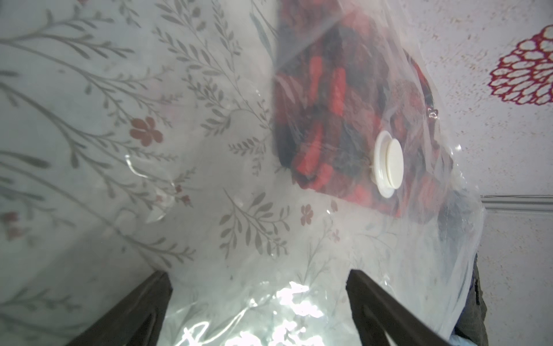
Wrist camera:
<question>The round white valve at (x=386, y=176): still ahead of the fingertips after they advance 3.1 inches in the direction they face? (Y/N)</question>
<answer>Y</answer>
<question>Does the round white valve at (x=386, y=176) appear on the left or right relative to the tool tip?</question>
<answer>Right, as far as I can tell.</answer>
